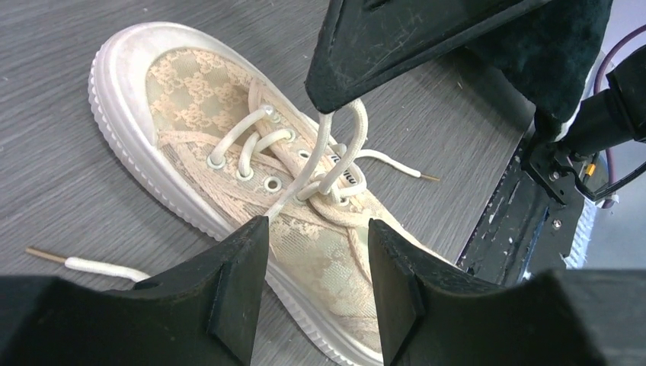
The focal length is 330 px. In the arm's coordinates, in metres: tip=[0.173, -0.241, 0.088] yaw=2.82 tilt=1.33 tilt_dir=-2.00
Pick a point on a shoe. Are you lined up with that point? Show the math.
Shoe: at (234, 159)
Going straight down, the gripper lands at: (305, 232)
Offset right in the image ~ -0.037 m
Offset up in the image ~ 0.036 m
Image right, in the arm's axes = (cos(yaw), sin(yaw)) = (cos(2.82), sin(2.82)) = (-0.949, 0.316)
Image up, in the arm's axes = (-sin(yaw), cos(yaw)) = (-0.316, -0.949)
Move = offset right * image right + offset up * image up = -0.037 * (-0.949, 0.316) + 0.036 * (-0.316, -0.949) = (0.024, -0.046) m
Target = tip + move = (0.173, -0.241) + (0.024, -0.046) = (0.197, -0.287) m
Distance to move = sqrt(0.024**2 + (-0.046)**2) = 0.052 m
Lined up (within 0.02 m)? 0.052 >= 0.02, so no
